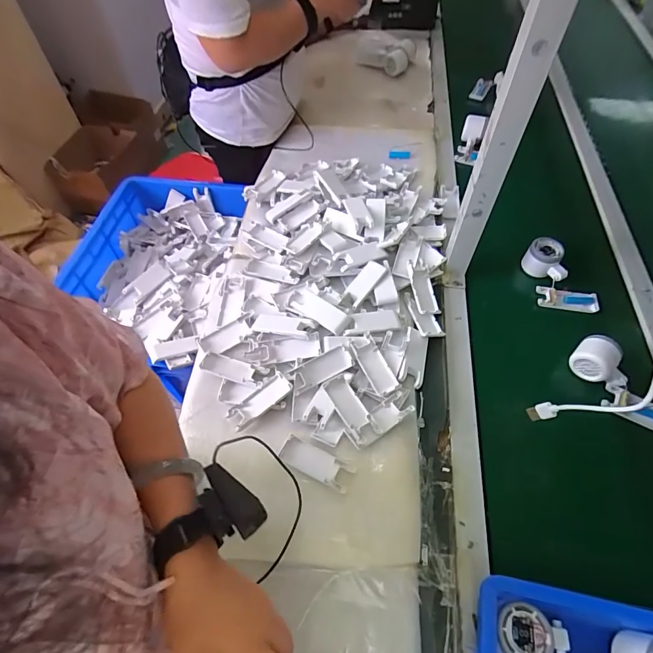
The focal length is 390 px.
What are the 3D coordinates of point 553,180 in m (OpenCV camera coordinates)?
(0.468, -0.299, 0.819)

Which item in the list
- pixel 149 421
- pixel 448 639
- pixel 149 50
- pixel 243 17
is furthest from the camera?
pixel 149 50

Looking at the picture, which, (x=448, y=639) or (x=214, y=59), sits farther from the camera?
(x=214, y=59)

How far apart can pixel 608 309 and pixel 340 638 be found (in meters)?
0.668

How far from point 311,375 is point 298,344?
0.181 feet

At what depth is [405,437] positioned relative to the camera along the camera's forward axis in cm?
55.9

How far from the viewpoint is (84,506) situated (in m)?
0.251

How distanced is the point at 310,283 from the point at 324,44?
0.962 metres

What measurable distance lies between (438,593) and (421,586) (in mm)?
23

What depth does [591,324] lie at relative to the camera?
689 mm

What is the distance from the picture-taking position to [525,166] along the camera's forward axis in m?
0.839

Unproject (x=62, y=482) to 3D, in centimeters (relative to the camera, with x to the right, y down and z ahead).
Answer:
(-16.2, 9.6, 23.9)

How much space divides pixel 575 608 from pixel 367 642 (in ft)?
0.749

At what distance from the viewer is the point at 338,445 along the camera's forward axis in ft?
1.796

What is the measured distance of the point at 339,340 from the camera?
620mm

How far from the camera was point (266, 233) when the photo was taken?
0.767m

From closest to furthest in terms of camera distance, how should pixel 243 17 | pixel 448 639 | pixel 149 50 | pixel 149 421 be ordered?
pixel 149 421, pixel 448 639, pixel 243 17, pixel 149 50

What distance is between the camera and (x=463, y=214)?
2.133 feet

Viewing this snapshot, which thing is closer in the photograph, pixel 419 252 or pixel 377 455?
pixel 377 455

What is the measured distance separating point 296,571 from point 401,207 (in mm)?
662

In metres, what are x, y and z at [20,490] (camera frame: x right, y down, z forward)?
(-0.172, 0.092, 0.218)

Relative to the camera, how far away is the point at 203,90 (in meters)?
0.871

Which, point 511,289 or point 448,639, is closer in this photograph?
point 448,639
